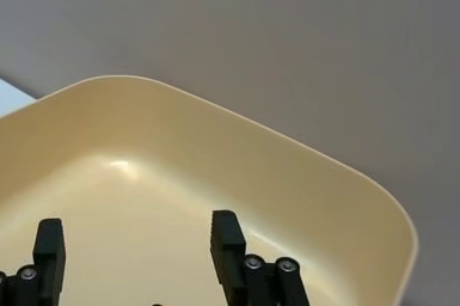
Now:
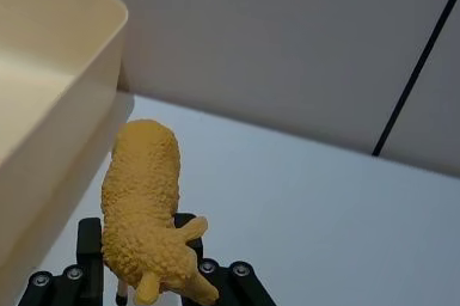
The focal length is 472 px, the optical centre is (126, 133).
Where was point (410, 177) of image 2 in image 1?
out of view
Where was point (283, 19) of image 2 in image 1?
out of view
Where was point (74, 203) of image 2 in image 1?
out of view
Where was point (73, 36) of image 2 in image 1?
[317, 212]
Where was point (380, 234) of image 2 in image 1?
out of view
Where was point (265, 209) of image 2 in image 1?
out of view
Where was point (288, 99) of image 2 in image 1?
out of view
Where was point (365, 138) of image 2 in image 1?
out of view
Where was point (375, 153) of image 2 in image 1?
out of view
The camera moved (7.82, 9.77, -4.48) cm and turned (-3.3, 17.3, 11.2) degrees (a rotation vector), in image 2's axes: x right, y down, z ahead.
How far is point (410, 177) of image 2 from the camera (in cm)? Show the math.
Match in image 1: out of view, so can't triangulate
Depth: about 32.9 cm
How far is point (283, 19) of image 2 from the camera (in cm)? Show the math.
Match in image 1: out of view, so can't triangulate
Depth: about 32.8 cm
